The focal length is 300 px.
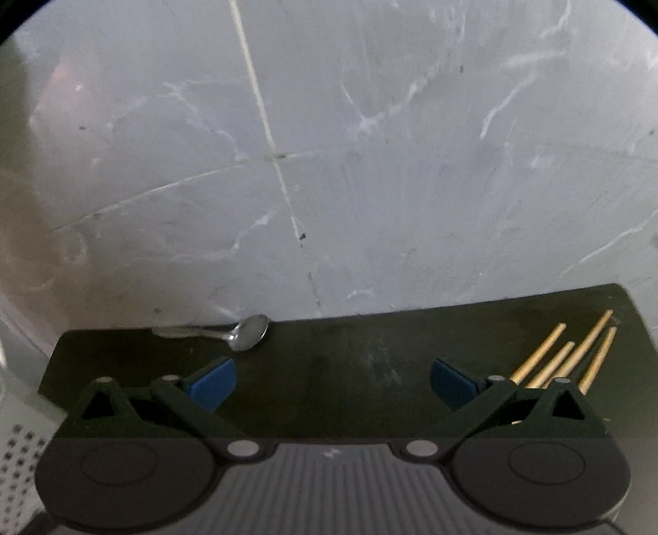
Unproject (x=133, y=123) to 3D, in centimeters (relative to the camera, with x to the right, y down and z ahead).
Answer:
(-10.7, -8.5, 12.1)

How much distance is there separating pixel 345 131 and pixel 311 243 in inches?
2.94

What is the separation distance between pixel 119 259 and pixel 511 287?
314 millimetres

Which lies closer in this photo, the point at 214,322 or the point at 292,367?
the point at 292,367

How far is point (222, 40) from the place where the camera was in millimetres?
97

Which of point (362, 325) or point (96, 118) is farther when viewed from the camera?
point (362, 325)

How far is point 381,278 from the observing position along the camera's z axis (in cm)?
21.1

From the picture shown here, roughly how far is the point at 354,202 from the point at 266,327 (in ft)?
0.43

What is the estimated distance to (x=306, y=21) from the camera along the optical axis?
93 mm

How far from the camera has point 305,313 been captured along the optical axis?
241 mm

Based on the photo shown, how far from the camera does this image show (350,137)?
137mm

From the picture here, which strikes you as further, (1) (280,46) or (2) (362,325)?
(2) (362,325)

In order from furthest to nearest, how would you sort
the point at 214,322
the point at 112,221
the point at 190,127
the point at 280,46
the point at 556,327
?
the point at 214,322, the point at 556,327, the point at 112,221, the point at 190,127, the point at 280,46

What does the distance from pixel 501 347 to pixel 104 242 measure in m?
0.31

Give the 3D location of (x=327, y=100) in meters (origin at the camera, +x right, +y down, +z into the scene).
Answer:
(-0.003, -0.083, 0.123)

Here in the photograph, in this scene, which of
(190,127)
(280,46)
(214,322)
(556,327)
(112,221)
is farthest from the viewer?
(214,322)

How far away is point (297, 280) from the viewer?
21.3 cm

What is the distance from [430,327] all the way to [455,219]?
0.09 m

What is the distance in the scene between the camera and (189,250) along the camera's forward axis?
7.52 inches

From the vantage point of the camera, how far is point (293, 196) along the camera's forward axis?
163 mm

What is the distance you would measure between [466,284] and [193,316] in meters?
0.23

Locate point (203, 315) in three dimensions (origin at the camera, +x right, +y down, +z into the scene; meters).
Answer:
(-0.111, 0.029, 0.244)

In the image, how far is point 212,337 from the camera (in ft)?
0.81
